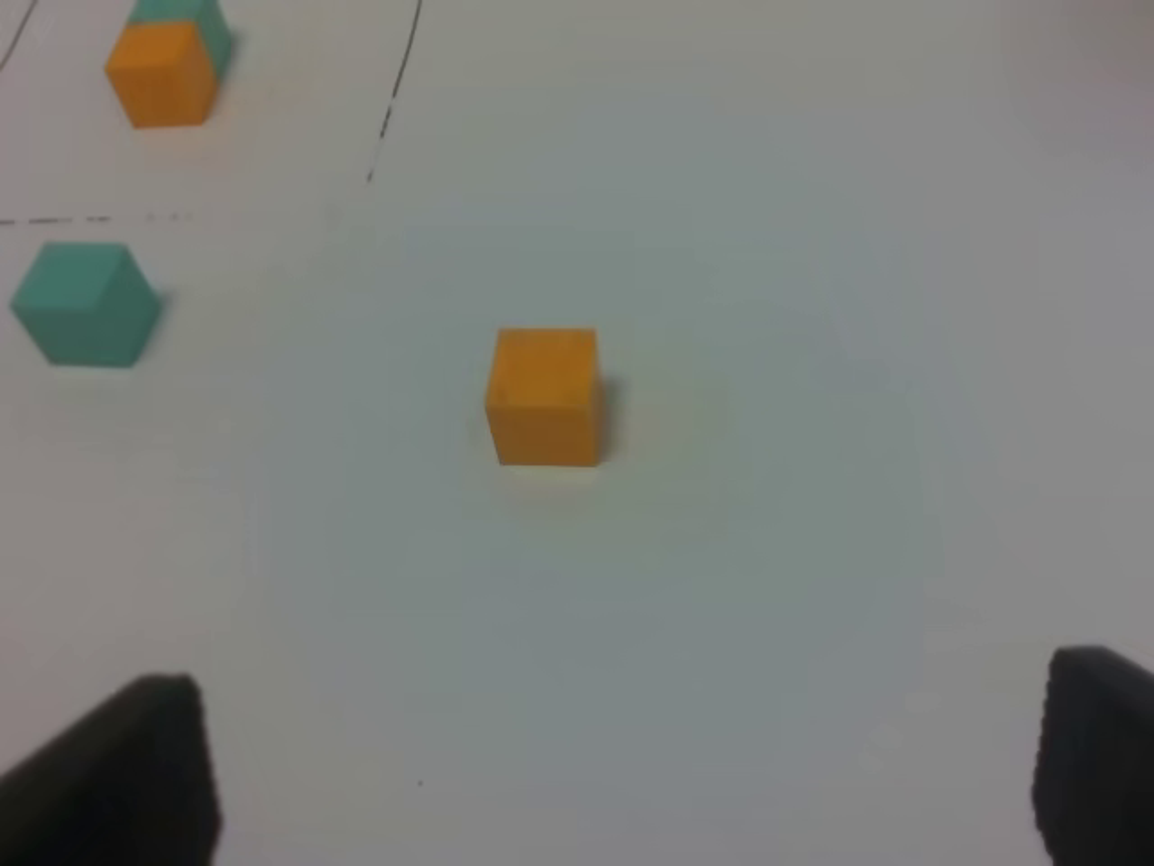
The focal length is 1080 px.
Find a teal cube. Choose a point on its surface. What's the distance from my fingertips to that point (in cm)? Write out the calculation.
Where the fingertips would meet: at (615, 718), depth ≈ 12.0 cm
Teal cube: at (85, 302), depth ≈ 47.2 cm
Ahead = object depth - fingertip depth = 47.2 - 12.0 = 35.2 cm
Right of the fingertips ≈ -21.4 cm
Down from the fingertips ≈ -9.0 cm
Straight-line distance = √(ahead² + right² + down²) = √(35.2² + (-21.4)² + (-9.0)²) = 42.2 cm
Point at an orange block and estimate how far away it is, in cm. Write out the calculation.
Location: (543, 397)
Opposite edges: (543, 329), (543, 464)
Span in the image = 464 - 329 = 135 px
True span ≈ 5.4 cm
Depth = focal length · true span / span in the image = 1080 · 5.4 / 135 = 43.2 cm
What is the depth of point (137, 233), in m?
0.556
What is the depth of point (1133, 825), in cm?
10.1
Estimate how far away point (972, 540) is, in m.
0.402
